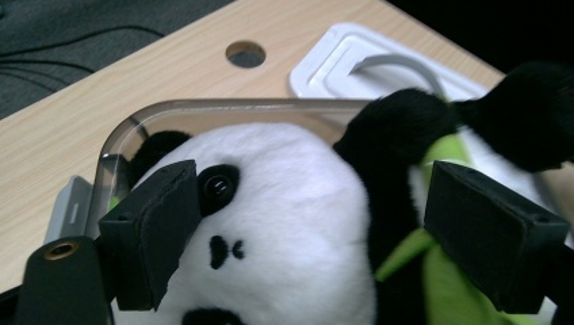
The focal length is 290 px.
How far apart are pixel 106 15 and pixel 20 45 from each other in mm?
329

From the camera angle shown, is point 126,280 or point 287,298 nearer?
point 126,280

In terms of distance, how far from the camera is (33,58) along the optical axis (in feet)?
3.548

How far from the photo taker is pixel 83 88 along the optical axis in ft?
1.011

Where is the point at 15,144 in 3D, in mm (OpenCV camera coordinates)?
(-251, -17, 269)

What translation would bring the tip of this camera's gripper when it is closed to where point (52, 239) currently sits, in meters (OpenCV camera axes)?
(-0.116, 0.027, 0.019)

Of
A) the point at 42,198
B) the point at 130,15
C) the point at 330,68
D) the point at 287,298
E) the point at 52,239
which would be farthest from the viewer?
the point at 130,15

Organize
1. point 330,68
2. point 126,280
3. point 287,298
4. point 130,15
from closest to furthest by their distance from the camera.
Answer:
point 126,280 → point 287,298 → point 330,68 → point 130,15

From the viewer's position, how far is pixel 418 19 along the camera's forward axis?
52.0 centimetres

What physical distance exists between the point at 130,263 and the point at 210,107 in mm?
115

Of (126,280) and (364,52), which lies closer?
(126,280)

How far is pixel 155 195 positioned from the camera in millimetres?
72

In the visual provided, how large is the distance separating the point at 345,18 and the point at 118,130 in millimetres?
379

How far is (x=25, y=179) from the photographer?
0.835ft

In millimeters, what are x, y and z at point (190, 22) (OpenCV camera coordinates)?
(-430, -624, 1298)

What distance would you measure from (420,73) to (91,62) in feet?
4.019

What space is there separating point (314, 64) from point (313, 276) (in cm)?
31.3

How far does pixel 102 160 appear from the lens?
0.137 metres

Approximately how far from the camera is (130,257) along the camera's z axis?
0.063 metres

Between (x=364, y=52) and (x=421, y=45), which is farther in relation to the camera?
(x=421, y=45)

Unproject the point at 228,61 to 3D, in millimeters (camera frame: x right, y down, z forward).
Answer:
(-71, -122, 354)

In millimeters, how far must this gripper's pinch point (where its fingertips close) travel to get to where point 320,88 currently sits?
252

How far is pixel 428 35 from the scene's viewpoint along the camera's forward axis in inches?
16.99

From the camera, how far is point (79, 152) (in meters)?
0.273

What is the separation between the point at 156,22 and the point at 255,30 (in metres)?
1.114

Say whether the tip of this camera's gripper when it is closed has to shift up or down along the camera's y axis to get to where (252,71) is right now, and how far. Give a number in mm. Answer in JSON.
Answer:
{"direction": "up", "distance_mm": 117}

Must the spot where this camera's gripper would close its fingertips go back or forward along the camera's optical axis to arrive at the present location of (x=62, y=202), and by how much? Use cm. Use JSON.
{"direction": "forward", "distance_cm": 2.7}
